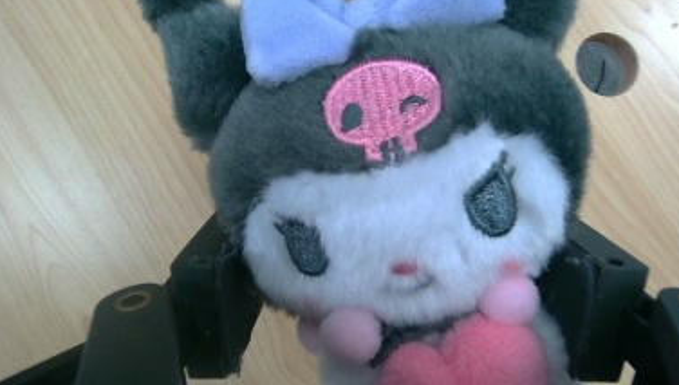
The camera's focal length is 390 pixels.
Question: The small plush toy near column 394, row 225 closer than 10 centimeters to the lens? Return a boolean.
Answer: True

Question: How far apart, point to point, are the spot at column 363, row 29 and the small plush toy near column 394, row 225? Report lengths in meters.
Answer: 0.032 meters.

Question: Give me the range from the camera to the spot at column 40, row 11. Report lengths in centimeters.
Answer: 28.6 centimeters.

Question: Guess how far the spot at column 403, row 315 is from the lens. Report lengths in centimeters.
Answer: 7.0 centimeters.

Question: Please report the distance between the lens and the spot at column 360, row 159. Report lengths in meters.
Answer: 0.065 meters.

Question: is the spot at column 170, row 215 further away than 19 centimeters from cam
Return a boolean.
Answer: True

